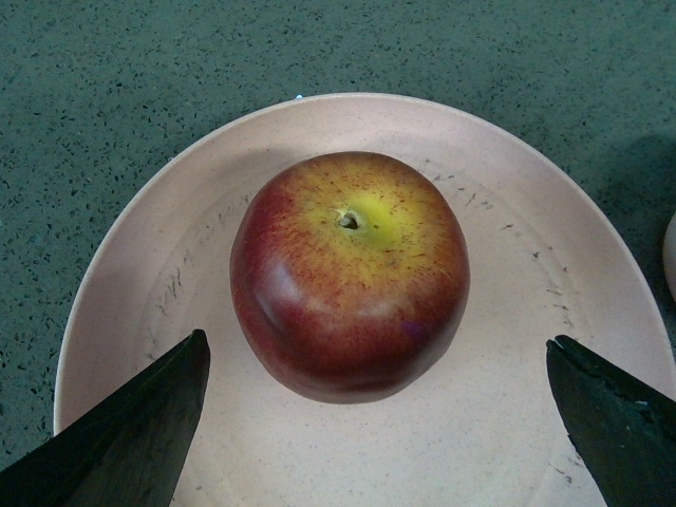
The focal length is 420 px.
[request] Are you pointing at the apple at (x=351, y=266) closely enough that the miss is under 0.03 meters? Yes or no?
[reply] yes
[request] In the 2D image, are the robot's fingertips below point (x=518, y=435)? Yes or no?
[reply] no
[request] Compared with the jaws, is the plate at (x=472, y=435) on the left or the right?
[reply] right
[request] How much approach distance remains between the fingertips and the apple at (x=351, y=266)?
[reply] approximately 0.018 meters
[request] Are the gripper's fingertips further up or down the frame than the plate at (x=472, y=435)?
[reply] up
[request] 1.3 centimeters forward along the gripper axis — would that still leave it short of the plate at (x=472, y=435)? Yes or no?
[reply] yes
